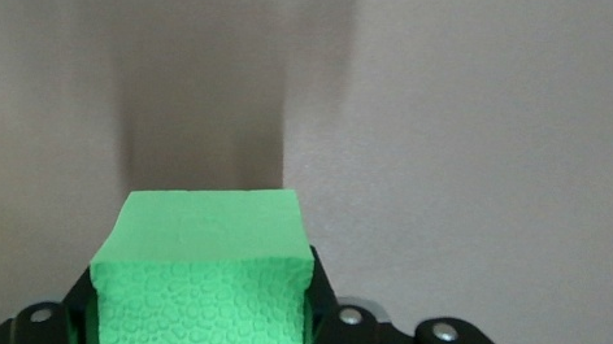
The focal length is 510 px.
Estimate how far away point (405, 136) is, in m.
0.202
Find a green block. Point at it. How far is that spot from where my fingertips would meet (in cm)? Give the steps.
Where the fingertips would meet: pixel (208, 288), depth ≈ 16.4 cm
Green block: pixel (203, 273), depth ≈ 13.1 cm
Ahead = object depth − fingertip depth = 13.1 − 16.4 = -3.3 cm
Right of the fingertips ≈ 0.1 cm
Down from the fingertips ≈ -1.6 cm
Straight-line distance = √(ahead² + right² + down²) = √((-3.3)² + 0.1² + (-1.6)²) = 3.7 cm
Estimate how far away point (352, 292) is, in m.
0.219
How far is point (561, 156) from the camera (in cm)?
20.1
